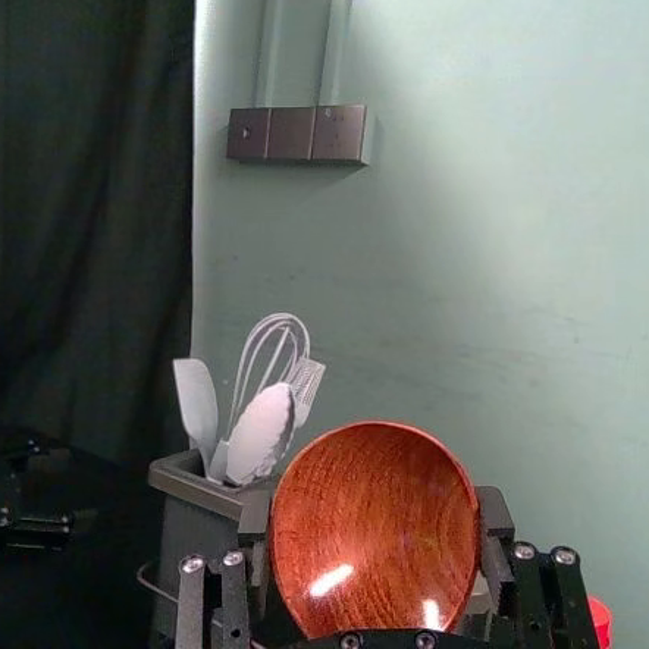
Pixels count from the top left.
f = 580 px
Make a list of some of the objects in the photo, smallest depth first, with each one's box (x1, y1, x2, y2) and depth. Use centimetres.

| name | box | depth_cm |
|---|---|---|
| gray utensil holder | [148, 449, 300, 649] | 38.1 |
| white spatula | [173, 358, 219, 476] | 42.1 |

